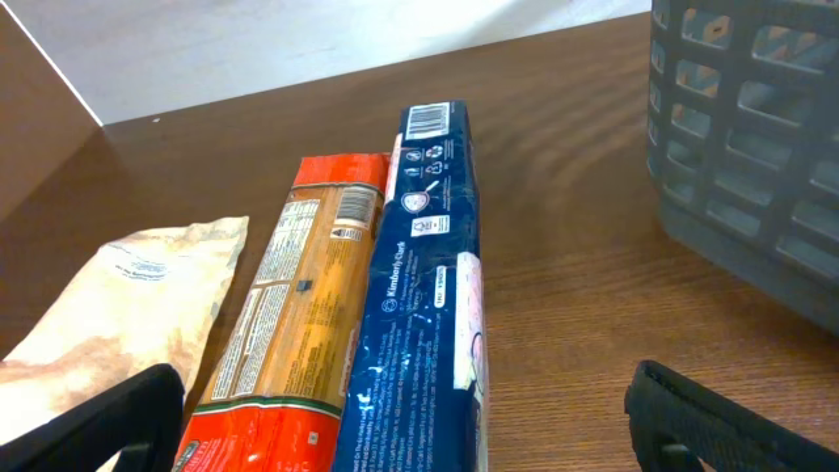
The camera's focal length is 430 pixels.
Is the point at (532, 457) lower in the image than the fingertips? yes
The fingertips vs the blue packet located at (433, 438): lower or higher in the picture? higher
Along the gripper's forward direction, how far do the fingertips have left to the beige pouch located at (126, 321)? 181 millimeters
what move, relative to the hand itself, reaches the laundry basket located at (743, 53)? right: 134 millimeters, up: 64 millimeters and forward: 119 millimeters
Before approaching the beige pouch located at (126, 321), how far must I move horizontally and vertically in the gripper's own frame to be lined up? left: 217 millimeters and down: 121 millimeters
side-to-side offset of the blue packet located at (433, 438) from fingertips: right: 3 millimeters
